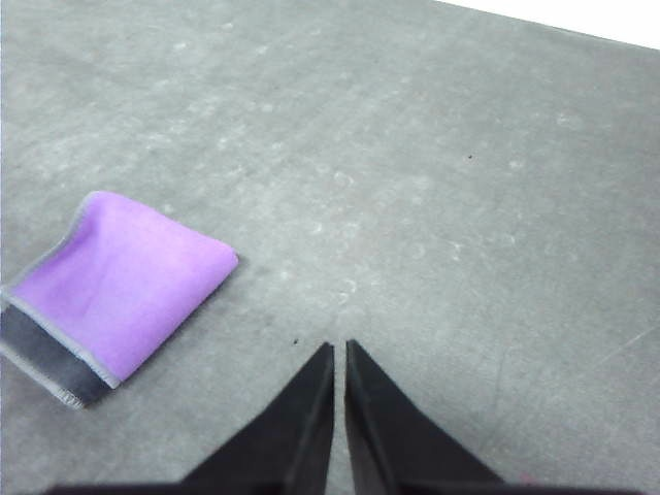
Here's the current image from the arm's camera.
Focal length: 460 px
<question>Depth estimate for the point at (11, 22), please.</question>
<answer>64.8 centimetres.</answer>
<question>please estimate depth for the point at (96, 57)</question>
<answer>57.5 centimetres.</answer>
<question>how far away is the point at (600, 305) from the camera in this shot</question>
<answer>32.8 centimetres.</answer>
